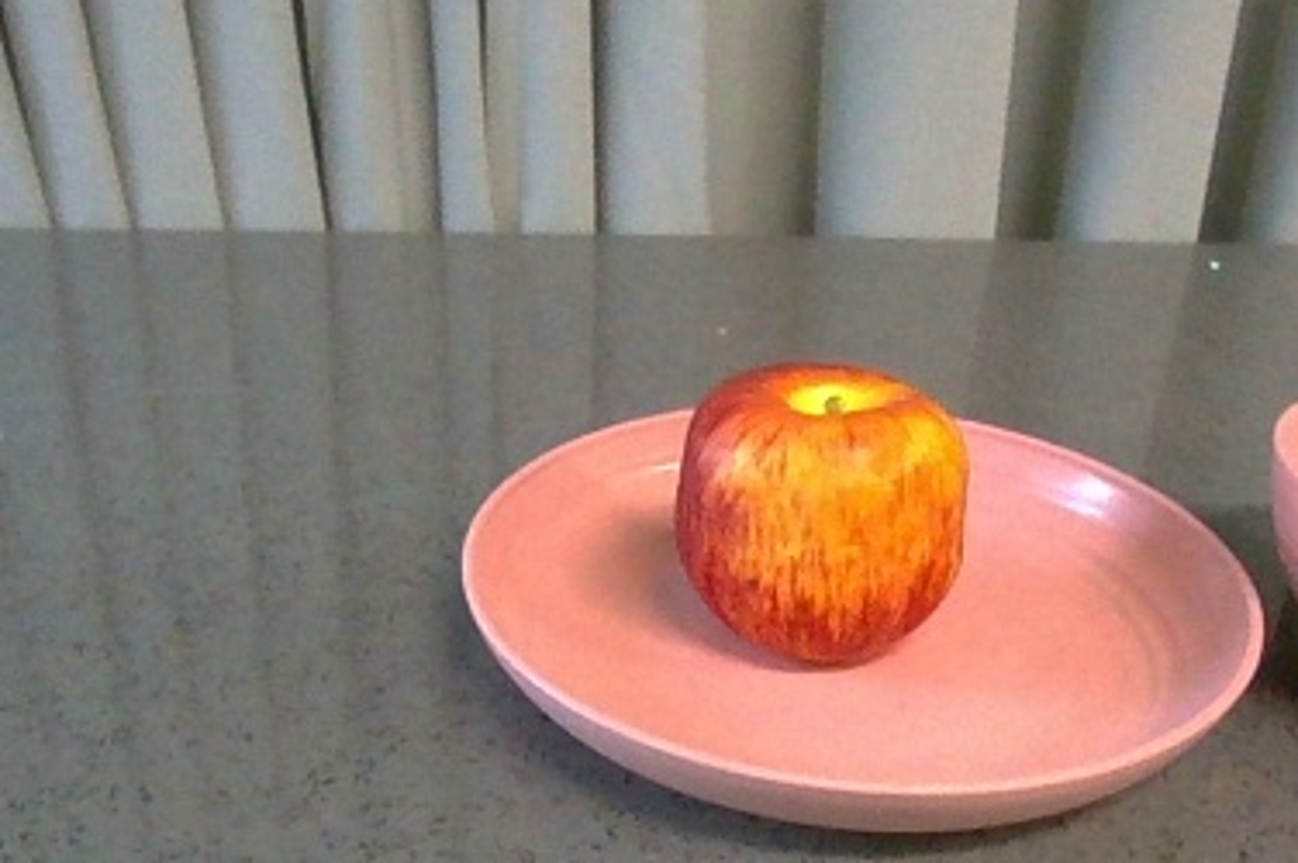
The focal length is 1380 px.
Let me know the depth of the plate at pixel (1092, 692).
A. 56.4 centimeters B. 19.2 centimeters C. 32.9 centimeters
C.

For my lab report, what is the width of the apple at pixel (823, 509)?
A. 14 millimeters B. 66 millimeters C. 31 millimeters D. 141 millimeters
B.

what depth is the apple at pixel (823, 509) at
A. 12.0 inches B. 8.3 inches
A.

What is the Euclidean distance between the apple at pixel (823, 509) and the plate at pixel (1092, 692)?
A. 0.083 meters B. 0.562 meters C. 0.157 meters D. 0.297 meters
A.

